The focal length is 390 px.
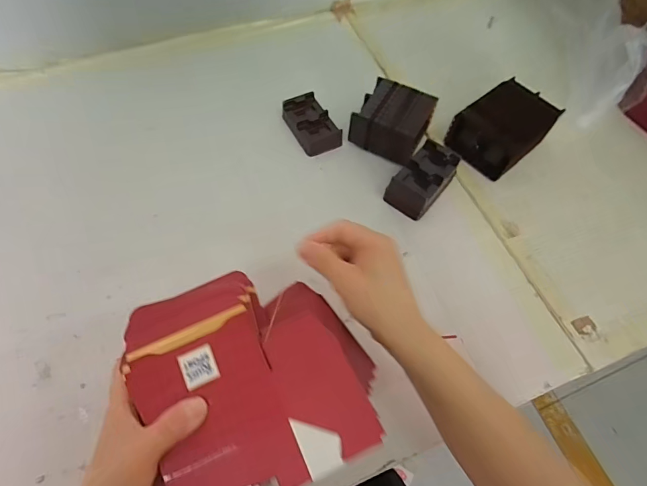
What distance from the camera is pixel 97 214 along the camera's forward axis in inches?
19.22

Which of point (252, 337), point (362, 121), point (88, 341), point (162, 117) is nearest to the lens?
point (252, 337)

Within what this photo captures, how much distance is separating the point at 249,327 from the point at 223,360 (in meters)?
0.03

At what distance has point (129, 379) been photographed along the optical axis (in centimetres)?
28.9

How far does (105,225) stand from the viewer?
1.579ft

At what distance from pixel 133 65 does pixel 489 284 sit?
661 mm

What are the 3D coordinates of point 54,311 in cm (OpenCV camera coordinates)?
(-29.1, 7.4, 42.0)

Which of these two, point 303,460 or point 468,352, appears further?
point 468,352

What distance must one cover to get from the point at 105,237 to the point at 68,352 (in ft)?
0.45

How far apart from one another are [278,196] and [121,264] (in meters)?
0.21

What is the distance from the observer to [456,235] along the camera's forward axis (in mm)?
494

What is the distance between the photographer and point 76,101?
60.8 centimetres

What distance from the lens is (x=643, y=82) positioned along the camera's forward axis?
0.58m

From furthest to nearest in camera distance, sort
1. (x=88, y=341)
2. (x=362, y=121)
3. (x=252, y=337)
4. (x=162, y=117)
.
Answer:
(x=162, y=117) → (x=362, y=121) → (x=88, y=341) → (x=252, y=337)

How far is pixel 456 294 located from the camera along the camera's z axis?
1.495 ft

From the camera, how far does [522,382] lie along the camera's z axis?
1.347ft

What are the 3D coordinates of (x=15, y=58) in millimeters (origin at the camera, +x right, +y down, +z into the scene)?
(-473, -283, 598)

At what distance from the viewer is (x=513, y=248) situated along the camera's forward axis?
0.49 metres

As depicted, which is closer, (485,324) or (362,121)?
(485,324)

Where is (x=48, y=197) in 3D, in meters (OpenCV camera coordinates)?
(-0.354, -0.058, 0.500)

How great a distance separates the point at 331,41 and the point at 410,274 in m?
0.44

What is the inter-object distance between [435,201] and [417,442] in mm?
293

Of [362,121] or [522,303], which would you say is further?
[362,121]
